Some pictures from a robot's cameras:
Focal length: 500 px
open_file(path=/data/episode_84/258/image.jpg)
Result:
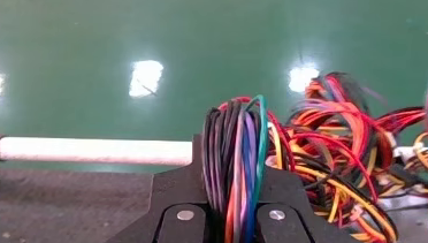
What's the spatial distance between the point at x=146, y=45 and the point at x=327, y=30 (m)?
Around 0.81 metres.
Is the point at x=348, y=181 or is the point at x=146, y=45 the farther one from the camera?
The point at x=146, y=45.
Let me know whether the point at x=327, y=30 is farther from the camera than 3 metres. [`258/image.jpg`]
Nope.
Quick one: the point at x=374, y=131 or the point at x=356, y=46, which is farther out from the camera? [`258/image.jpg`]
The point at x=356, y=46.
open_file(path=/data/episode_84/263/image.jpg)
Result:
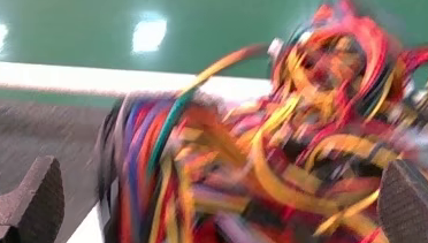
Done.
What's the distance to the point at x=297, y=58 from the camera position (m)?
Around 0.33 metres.
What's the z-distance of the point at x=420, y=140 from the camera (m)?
Around 0.35 metres.
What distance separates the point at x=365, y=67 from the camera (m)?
Around 0.32 metres.
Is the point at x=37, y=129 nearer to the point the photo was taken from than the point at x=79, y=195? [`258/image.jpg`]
Nope.
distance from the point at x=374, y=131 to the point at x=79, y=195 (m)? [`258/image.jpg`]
Around 0.38 metres.
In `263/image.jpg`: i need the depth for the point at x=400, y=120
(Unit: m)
Around 0.34 metres.
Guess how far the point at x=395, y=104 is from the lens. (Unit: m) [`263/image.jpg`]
Around 0.33 metres.
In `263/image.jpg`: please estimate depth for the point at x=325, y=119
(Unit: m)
Around 0.30 metres.
